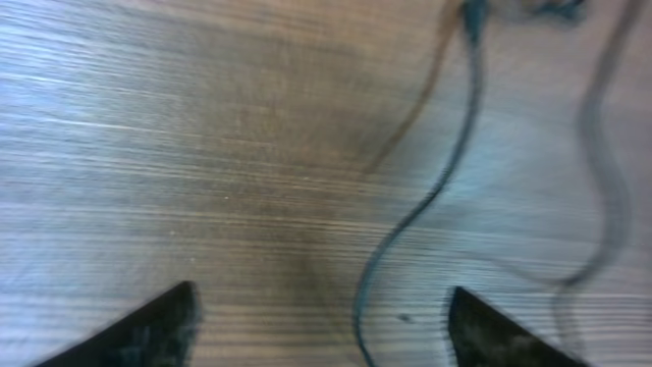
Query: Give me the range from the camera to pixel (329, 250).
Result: Approx. 166 mm
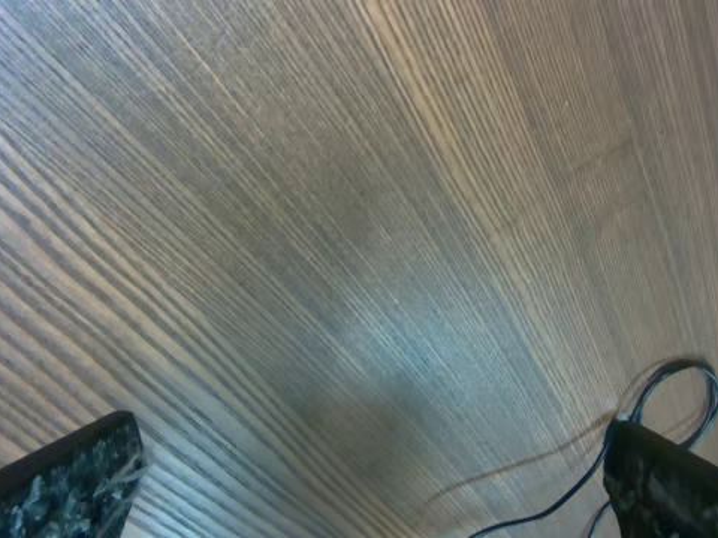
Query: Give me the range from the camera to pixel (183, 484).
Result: Approx. 237 mm
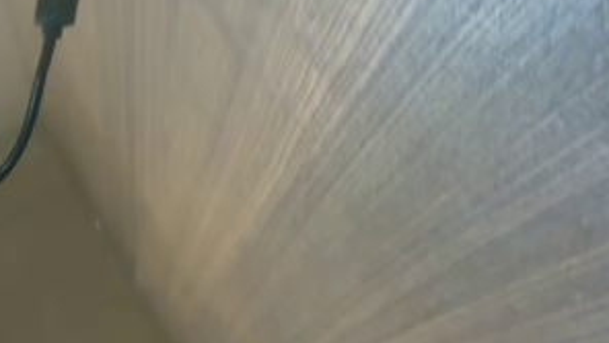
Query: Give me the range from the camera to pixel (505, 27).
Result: Approx. 178 mm
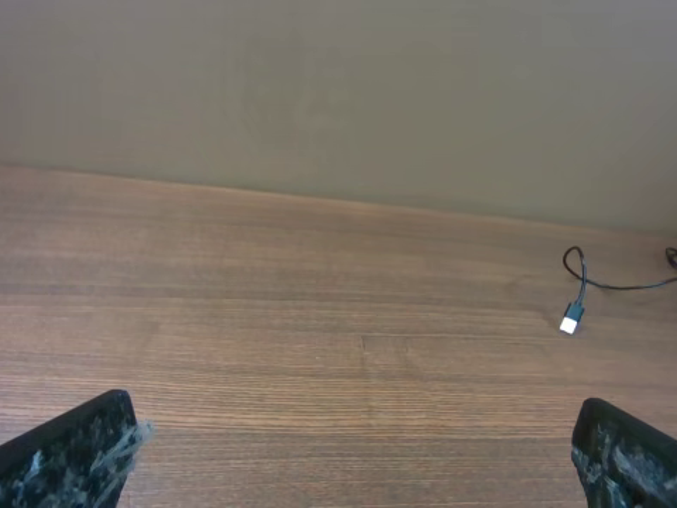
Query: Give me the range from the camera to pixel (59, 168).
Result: Approx. 597 mm
